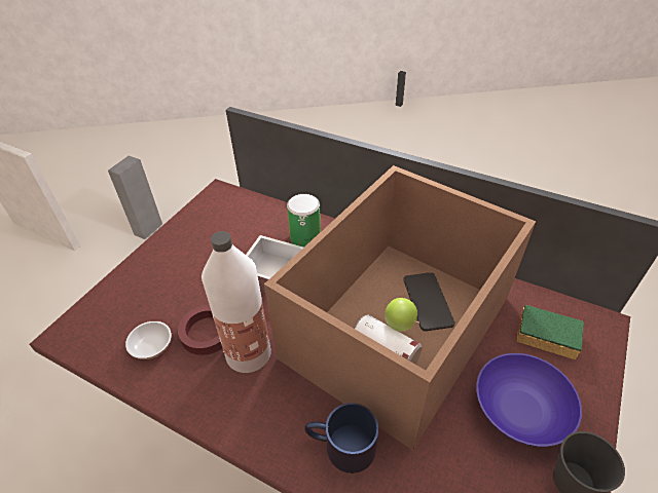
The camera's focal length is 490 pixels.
**Question:** closer one? the sponge at (550,332) / the cup at (588,464)
**Answer:** The cup.

**Question:** Quick one: the surface at (63,352) or the surface at (657,417), which is farther out from the camera?
**Answer:** The surface at (657,417).

**Question:** How far from the camera would you say the can at (303,219) is (centimetres)?
**Answer:** 108.8 cm.

